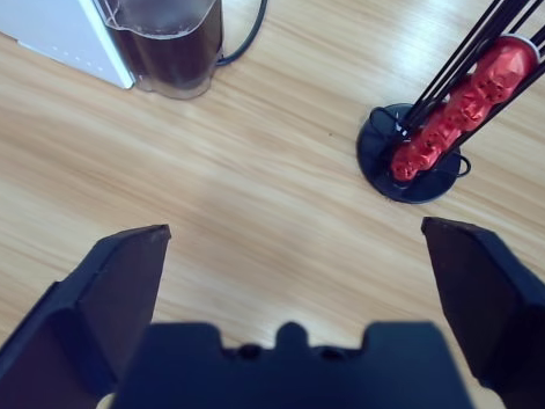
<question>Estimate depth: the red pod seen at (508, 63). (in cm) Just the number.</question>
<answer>19.5</answer>
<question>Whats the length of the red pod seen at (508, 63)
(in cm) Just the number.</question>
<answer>14.8</answer>
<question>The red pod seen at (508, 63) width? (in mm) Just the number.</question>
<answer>27</answer>
